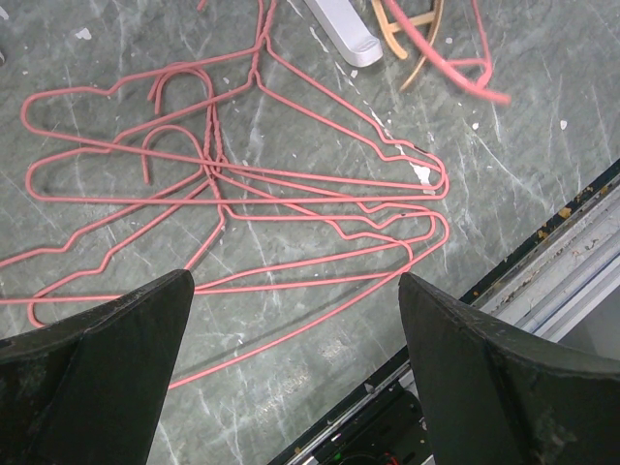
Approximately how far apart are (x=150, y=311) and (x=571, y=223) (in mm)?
461

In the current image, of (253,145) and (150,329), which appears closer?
(150,329)

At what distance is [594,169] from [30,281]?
1.957 feet

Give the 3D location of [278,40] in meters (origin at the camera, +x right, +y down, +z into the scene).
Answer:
(-0.030, -0.194, 0.376)

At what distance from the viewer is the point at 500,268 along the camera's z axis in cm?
41.3

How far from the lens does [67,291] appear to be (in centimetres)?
34.9

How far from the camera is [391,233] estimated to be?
15.42 inches

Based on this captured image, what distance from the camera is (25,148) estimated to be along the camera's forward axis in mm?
344

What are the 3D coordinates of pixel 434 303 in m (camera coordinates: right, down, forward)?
(0.040, 0.022, 0.120)

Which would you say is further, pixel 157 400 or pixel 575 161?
pixel 575 161

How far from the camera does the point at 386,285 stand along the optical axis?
0.391 m

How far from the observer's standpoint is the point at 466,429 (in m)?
0.096

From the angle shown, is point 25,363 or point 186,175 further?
point 186,175

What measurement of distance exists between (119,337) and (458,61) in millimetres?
425

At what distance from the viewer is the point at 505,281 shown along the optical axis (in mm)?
412

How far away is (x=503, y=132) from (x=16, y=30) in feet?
1.600

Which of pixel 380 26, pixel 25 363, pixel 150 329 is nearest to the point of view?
pixel 25 363

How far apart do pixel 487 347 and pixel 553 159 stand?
16.54 inches

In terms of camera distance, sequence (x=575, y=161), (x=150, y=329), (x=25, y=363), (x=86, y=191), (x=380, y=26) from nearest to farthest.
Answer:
(x=25, y=363)
(x=150, y=329)
(x=86, y=191)
(x=380, y=26)
(x=575, y=161)

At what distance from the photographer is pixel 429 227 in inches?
15.66

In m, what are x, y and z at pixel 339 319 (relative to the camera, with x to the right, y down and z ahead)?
(0.031, 0.085, 0.385)

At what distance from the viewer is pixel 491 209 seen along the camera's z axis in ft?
1.337

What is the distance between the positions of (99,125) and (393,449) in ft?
1.400
